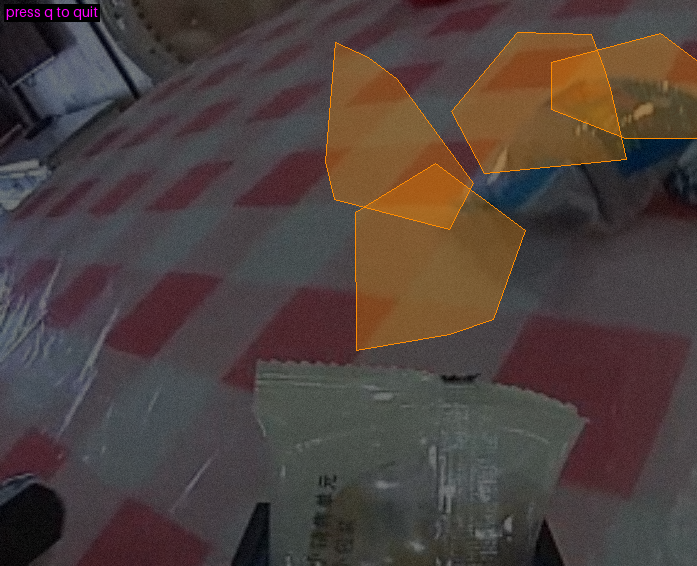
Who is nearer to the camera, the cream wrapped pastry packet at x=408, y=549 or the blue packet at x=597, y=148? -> The cream wrapped pastry packet, I think.
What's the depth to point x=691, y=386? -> Close to 16.3cm.
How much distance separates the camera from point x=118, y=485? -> Maybe 24.1cm.
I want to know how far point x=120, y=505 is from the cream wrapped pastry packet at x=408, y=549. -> Roughly 16.9cm in a straight line.
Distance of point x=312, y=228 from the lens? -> Its depth is about 32.9cm.
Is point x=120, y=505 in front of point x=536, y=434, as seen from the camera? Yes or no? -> No
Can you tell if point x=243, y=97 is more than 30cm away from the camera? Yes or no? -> Yes
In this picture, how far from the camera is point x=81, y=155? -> About 77.8cm.
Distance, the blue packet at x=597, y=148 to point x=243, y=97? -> Just about 45.9cm.
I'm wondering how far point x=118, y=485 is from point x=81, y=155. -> Straight line: 63.6cm.
